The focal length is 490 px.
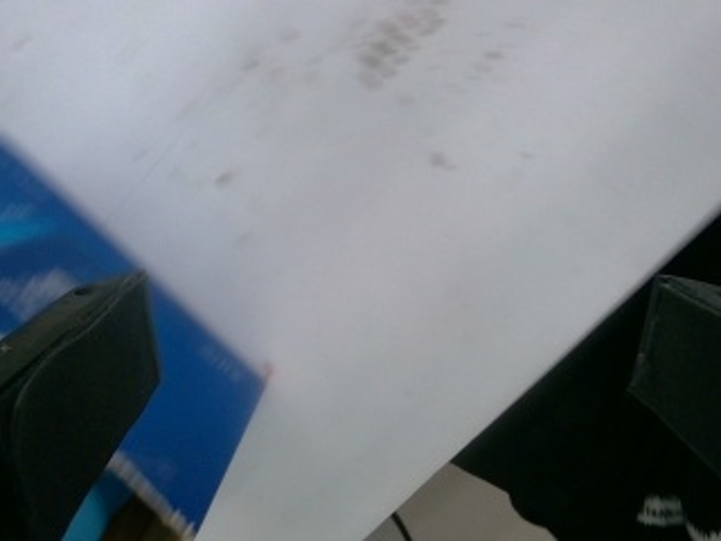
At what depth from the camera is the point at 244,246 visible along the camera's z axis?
33.4 cm

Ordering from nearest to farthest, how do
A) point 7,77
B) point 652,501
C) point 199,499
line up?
point 199,499
point 7,77
point 652,501

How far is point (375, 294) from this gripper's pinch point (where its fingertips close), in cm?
22.9

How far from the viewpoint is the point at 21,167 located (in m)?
0.305

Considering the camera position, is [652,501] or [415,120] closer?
[415,120]

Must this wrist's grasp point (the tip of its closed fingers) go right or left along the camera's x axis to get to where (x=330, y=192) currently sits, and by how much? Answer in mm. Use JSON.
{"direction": "left", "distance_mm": 27}

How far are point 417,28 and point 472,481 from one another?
992 millimetres

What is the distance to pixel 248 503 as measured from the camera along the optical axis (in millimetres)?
366

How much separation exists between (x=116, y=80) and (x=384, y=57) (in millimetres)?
176

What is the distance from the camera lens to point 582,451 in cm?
46.9

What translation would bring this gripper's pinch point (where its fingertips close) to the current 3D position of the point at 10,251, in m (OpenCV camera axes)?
(-0.175, -0.017, 0.115)

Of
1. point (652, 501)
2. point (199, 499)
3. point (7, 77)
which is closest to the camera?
point (199, 499)

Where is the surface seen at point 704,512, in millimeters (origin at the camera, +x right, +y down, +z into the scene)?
(284, 201, 410)

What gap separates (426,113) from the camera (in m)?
0.324

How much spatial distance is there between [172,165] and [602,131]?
0.288 m

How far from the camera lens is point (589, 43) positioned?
1.048 feet

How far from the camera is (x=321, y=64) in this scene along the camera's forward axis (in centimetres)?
31.7

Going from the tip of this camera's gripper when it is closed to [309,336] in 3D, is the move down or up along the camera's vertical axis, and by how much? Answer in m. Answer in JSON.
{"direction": "down", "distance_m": 0.039}

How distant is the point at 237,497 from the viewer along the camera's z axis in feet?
1.196

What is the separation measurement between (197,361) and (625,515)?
0.424 metres

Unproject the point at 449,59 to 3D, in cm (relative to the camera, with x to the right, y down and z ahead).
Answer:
(5.7, -13.7, 31.9)

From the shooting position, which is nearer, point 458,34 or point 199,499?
point 199,499

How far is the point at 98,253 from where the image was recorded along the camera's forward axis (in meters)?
0.299

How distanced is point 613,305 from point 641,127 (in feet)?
0.400

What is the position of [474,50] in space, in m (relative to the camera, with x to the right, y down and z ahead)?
(0.073, -0.142, 0.318)

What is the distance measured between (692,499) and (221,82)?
500 mm

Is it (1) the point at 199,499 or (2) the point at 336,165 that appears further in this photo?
(2) the point at 336,165
